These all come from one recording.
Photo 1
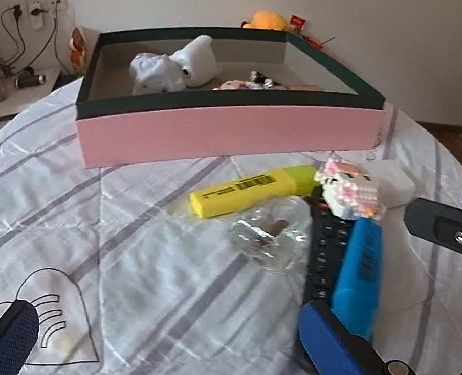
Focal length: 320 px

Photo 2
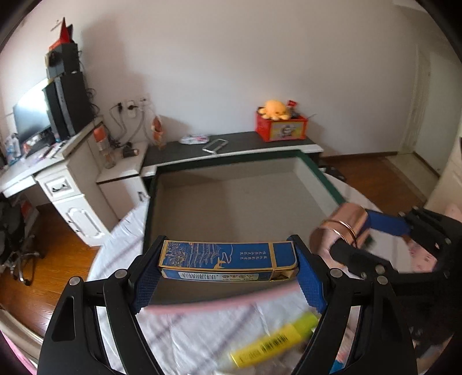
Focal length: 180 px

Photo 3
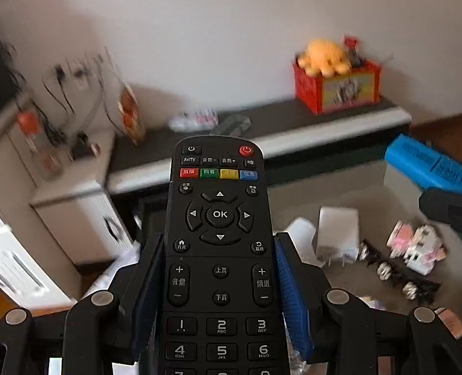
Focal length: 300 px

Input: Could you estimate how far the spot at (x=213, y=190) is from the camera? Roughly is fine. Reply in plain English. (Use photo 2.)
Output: The camera is 321 mm from the spot at (x=213, y=190).
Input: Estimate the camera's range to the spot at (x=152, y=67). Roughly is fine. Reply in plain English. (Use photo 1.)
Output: Around 287 mm.
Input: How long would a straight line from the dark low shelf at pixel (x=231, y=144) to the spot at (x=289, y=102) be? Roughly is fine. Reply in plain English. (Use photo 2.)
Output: I'd say 579 mm.
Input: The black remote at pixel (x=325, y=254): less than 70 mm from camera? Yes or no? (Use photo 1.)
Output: no
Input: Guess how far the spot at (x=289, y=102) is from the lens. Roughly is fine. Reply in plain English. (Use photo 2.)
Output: It's roughly 1157 mm from the lens.
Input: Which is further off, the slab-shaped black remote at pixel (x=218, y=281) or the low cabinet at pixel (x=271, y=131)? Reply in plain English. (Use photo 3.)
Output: The low cabinet is the more distant one.
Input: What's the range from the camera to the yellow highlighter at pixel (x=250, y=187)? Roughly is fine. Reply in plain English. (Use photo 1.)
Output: It's 215 mm away.
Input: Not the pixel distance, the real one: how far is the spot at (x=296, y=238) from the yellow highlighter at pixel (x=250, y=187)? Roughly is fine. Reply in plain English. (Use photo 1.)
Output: Just about 46 mm.
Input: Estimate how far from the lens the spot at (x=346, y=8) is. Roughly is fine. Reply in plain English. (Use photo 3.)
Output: Depth: 1042 mm.
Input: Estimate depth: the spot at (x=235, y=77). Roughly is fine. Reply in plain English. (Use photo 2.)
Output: About 995 mm.
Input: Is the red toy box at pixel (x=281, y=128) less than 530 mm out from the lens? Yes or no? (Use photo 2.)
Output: no
